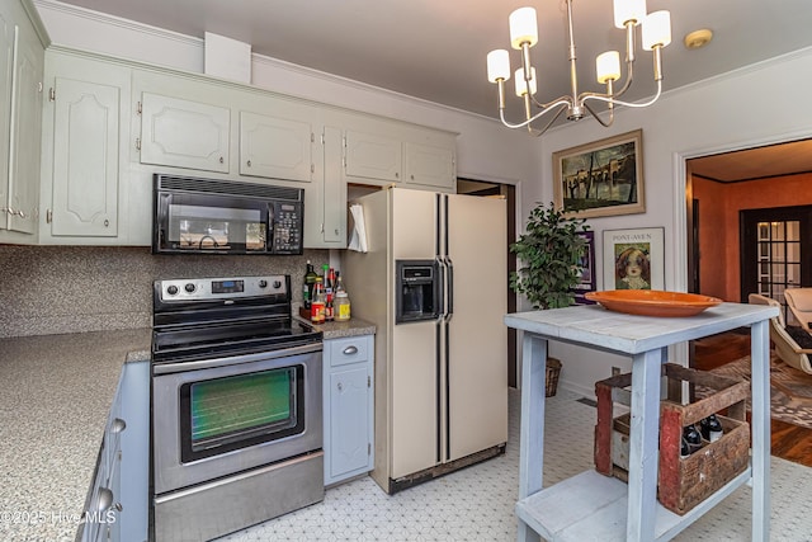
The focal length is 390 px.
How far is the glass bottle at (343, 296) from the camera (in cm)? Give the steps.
Endpoints: (341, 275), (342, 321)
Actual size ≈ 29.0 cm
Size in pixels = sqrt((342 - 341)^2 + (321 - 275)^2) = 46 px
Depth = focal length * actual size / size in pixels = 390 * 29.0 / 46 = 245.9 cm
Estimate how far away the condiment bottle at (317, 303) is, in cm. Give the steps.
Endpoints: (318, 278), (317, 323)
Actual size ≈ 27.8 cm
Size in pixels = sqrt((318 - 317)^2 + (323 - 278)^2) = 45 px
Depth = focal length * actual size / size in pixels = 390 * 27.8 / 45 = 240.9 cm
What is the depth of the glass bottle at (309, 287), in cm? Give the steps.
Endpoints: (313, 264), (305, 308)
Actual size ≈ 29.4 cm
Size in pixels = sqrt((313 - 305)^2 + (308 - 264)^2) = 45 px
Depth = focal length * actual size / size in pixels = 390 * 29.4 / 45 = 254.8 cm
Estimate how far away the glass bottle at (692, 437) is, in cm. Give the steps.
Endpoints: (686, 426), (696, 451)
Actual size ≈ 9.8 cm
Size in pixels = sqrt((696 - 686)^2 + (451 - 426)^2) = 27 px
Depth = focal length * actual size / size in pixels = 390 * 9.8 / 27 = 141.6 cm
